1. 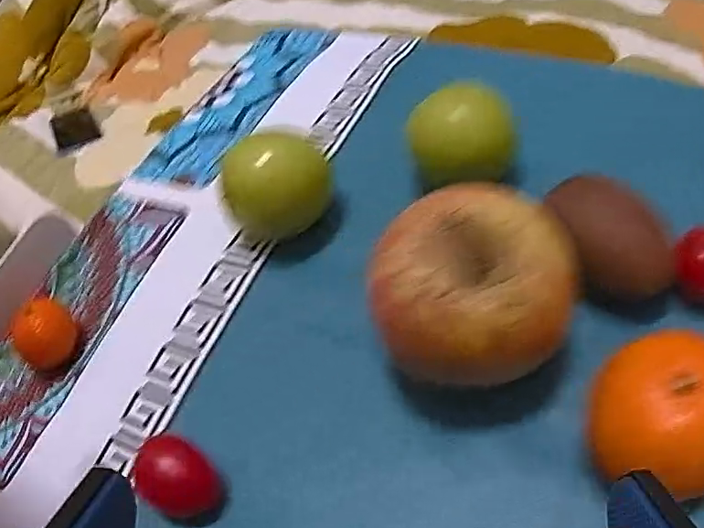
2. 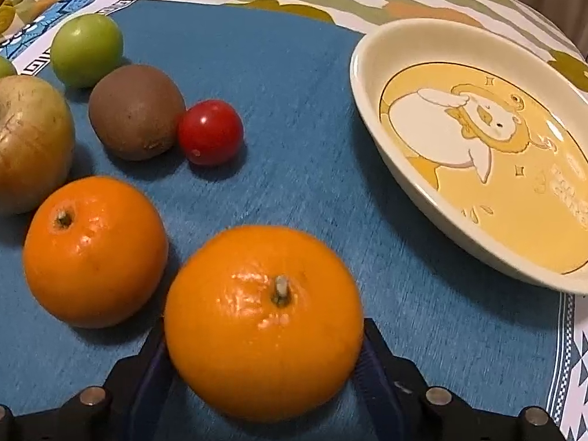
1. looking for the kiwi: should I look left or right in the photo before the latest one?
Right.
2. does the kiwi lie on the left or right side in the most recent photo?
Left.
